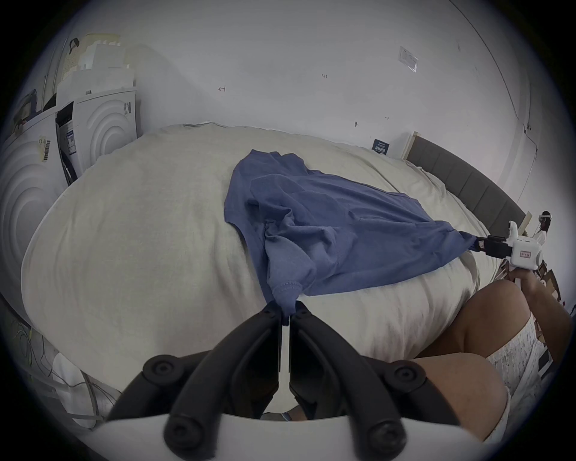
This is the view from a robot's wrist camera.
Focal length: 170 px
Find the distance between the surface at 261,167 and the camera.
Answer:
about 39.8 cm
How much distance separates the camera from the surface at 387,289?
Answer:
about 22.6 cm
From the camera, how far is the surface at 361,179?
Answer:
about 52.2 cm
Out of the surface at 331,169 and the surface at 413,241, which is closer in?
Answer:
the surface at 413,241
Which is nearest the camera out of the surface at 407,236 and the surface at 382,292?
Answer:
the surface at 382,292
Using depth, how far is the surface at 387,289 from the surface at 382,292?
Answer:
about 1.4 cm
